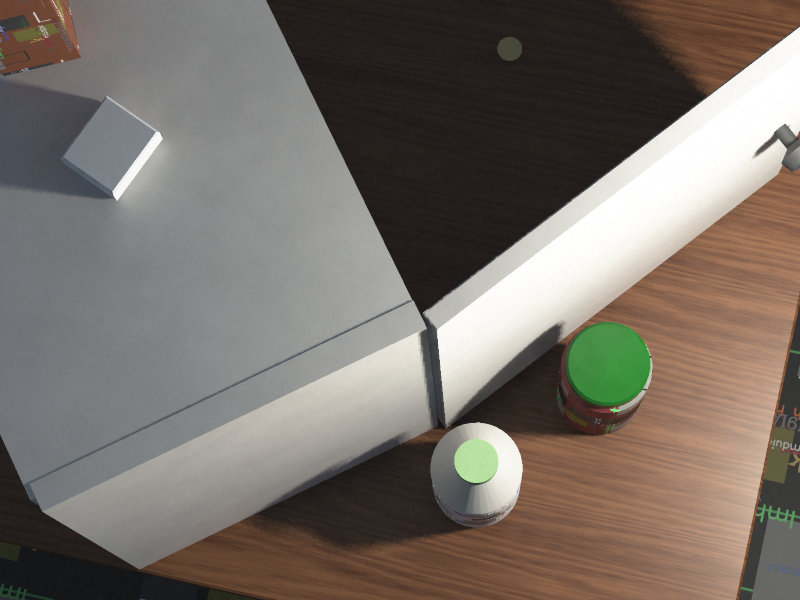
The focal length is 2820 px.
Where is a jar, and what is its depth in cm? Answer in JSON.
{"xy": [603, 378], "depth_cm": 192.5}
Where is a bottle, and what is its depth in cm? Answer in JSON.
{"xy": [476, 474], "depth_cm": 191.5}
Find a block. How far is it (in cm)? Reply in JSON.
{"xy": [111, 148], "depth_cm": 162.0}
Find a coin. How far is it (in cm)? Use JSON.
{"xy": [509, 49], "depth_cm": 212.1}
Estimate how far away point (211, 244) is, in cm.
162.9
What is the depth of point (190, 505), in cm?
186.7
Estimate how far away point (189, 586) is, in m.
2.706
